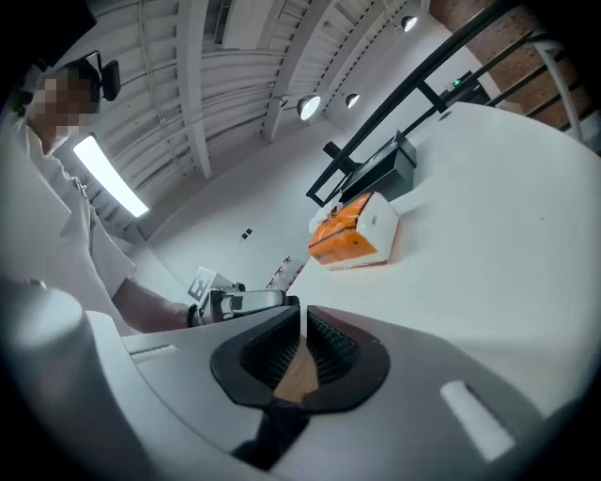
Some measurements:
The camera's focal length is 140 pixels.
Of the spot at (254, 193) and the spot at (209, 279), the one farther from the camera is the spot at (254, 193).
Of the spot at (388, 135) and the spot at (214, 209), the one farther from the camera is the spot at (388, 135).
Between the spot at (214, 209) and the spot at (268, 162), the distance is 1.6 m.
